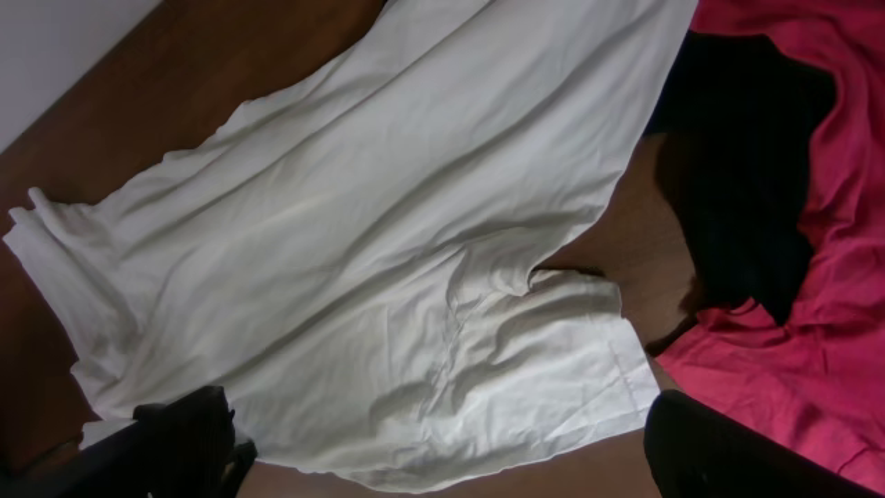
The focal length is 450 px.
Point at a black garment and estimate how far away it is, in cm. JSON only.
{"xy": [748, 101], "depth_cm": 29.0}
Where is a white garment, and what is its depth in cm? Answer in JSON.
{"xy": [296, 270], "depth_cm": 41.6}
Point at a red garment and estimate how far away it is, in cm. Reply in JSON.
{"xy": [791, 378], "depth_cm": 30.6}
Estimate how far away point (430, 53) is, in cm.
35.4
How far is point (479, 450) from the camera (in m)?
0.401
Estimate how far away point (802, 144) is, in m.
0.280
